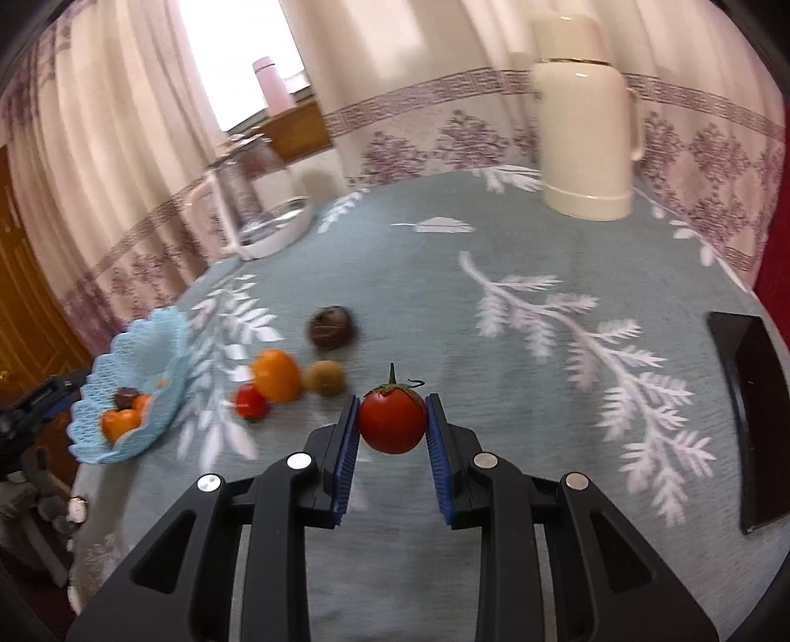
The span of the dark brown fruit located at (x=330, y=328) from edge to edge is 0.04 m.
The estimated distance from the red fruit located at (x=251, y=404) to the light blue lattice basket located at (x=146, y=357) is 0.24 m.
The distance between the camera and the dark brown fruit located at (x=330, y=328) comes out to 0.23 m.
